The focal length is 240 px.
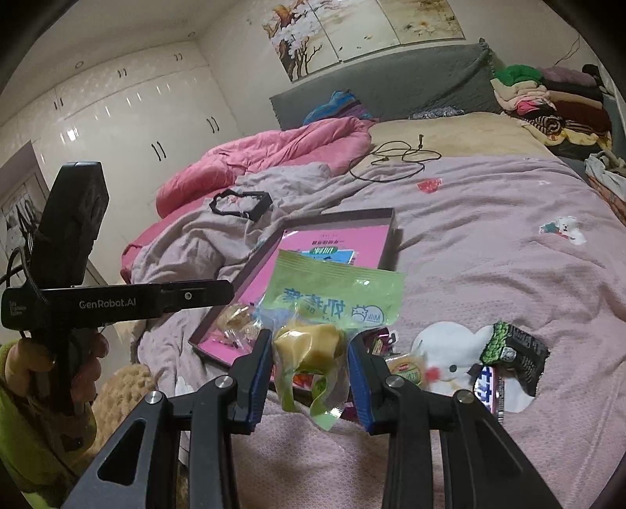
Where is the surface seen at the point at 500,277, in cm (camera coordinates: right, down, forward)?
(20.1, 0.3, 19.5)

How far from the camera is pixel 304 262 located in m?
0.15

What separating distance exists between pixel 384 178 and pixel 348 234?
26.7 cm

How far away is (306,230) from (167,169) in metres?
2.31

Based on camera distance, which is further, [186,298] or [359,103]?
[359,103]

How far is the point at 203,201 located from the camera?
0.67 metres

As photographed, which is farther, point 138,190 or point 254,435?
point 138,190

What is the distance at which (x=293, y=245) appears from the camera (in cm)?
43.9

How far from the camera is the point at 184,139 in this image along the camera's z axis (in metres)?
2.06

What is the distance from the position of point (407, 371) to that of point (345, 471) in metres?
0.10

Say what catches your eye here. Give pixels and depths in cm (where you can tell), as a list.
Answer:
- dark green packet (513, 352)
- round pastry (403, 366): 17.9 cm
- tray (387, 234): 31.4 cm
- purple-white packet (487, 388): 13.4 cm

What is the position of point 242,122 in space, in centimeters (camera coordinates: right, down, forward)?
(-86.1, -192.6, 253.1)

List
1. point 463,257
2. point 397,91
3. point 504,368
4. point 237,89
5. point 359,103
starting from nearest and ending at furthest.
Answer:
point 504,368, point 463,257, point 397,91, point 359,103, point 237,89

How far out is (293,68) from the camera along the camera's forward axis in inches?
71.41

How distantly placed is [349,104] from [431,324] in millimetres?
2089

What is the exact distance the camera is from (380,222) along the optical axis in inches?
14.89

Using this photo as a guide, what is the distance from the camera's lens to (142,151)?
5.587 feet

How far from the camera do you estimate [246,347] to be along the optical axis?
0.27m
